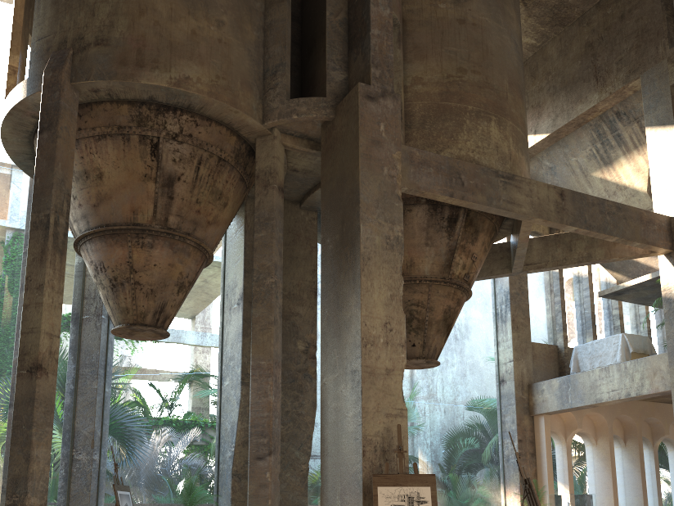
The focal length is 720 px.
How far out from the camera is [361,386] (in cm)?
820

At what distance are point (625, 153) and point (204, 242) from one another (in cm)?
978

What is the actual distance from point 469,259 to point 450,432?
149ft

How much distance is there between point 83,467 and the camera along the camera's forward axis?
11601 mm

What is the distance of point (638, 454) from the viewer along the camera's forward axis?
54.6ft

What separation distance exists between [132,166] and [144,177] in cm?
20

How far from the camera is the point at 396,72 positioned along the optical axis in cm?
1139

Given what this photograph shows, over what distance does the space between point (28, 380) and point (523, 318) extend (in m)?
11.7

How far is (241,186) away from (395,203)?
2.75m

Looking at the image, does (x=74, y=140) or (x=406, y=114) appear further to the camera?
(x=406, y=114)

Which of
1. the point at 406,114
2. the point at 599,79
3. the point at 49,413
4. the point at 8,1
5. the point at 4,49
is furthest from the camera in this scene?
the point at 8,1

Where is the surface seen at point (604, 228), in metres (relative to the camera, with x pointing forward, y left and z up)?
(12.29, -4.46, 0.40)

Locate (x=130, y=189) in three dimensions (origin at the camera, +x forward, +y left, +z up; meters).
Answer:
(9.78, 2.75, 0.83)

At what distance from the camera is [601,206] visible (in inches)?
489

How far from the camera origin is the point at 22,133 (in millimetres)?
10400

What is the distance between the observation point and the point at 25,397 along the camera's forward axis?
25.8 feet

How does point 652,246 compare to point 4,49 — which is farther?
point 4,49

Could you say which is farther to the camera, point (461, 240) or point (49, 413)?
point (461, 240)

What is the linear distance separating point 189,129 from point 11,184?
40.4 metres

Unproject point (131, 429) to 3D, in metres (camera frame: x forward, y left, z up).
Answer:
(40.98, 12.08, -10.25)

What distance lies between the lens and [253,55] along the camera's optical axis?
34.2ft

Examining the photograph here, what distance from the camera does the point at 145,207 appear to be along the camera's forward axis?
9824 millimetres

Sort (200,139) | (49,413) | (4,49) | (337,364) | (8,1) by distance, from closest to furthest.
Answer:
(49,413) < (337,364) < (200,139) < (4,49) < (8,1)
